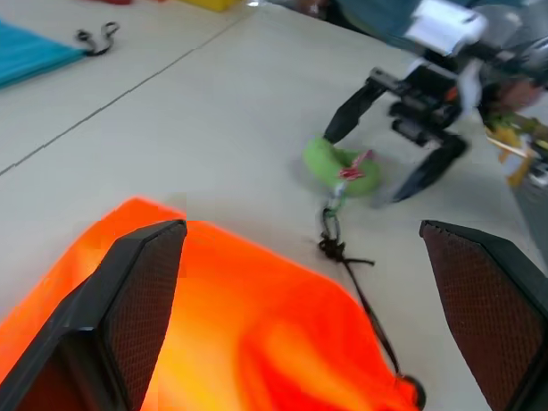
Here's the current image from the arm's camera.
Let me check the distance from point (337, 256) to point (65, 68). I need it in cm. Number only.
Answer: 31.3
What's the distance between point (114, 227) and point (533, 320), in cm? Number only.
Answer: 16.9
Which is further into the scene, point (379, 211) or point (114, 227)?
Answer: point (379, 211)
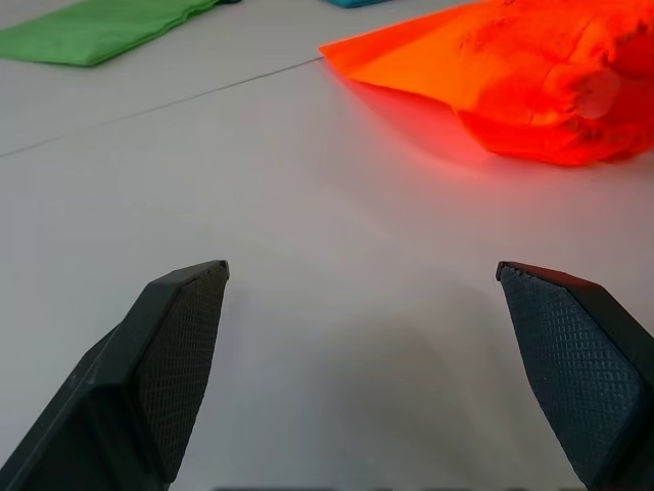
Let me check the distance from point (519, 272) to point (138, 27). I need it in cm. Number only.
Answer: 41.0
What's the distance between point (157, 381) and point (406, 329), in cm? Number only.
Answer: 7.7
Which is further into the scene, point (549, 351) or point (406, 329)?
Answer: point (406, 329)
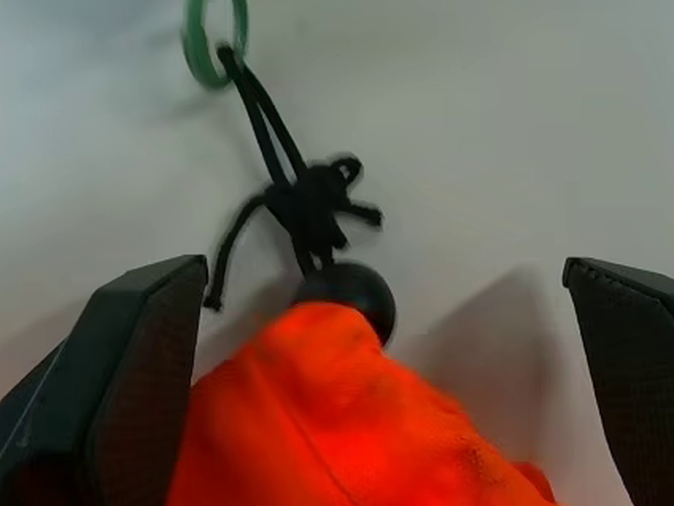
Let me check the distance from point (350, 311) to point (242, 408). I need it in cm. Number only.
Answer: 2.0
What's the distance between point (498, 505) and point (340, 420), in cm? Number only.
Answer: 2.5
